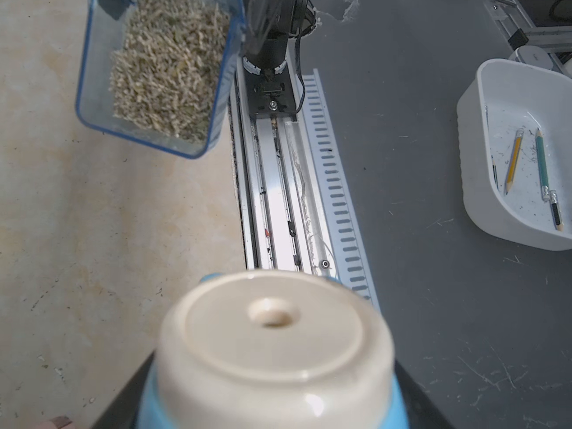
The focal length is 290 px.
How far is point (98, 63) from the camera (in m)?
0.116
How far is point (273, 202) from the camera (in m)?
0.376
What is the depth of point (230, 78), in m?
0.123
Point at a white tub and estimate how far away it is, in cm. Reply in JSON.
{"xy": [529, 97], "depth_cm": 44.6}
